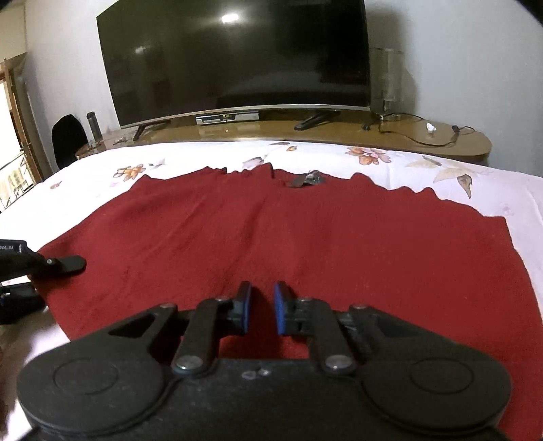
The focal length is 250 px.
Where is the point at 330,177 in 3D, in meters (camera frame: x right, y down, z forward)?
(0.075, -0.062, 0.278)

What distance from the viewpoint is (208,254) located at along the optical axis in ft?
0.567

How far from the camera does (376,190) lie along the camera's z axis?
9.30 inches

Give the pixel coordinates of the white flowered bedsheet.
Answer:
[492,176]

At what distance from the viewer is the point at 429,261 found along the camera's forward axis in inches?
6.32

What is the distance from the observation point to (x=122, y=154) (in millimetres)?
490

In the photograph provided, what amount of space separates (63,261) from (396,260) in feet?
0.936

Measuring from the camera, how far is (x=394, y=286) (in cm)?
15.0

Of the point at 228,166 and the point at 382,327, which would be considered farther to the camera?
the point at 228,166

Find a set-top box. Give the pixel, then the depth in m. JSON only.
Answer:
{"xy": [227, 118], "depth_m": 0.879}

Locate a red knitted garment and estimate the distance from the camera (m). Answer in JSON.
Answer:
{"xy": [305, 237], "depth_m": 0.190}

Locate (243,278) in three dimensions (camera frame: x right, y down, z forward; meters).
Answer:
(-0.013, 0.029, 0.153)

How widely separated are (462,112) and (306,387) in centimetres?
115.8

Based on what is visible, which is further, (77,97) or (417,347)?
(77,97)

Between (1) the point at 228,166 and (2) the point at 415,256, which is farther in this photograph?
(1) the point at 228,166

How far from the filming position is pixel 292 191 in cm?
24.6

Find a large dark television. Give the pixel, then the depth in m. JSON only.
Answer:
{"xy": [234, 58], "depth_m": 0.715}

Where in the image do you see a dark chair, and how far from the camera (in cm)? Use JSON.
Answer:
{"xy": [68, 136], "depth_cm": 158.7}

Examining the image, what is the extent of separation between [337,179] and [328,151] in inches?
4.29

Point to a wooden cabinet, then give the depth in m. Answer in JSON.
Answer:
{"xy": [424, 136], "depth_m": 0.631}

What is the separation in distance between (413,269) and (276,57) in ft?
2.569

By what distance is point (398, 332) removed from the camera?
72 mm

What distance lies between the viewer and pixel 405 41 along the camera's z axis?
0.643m
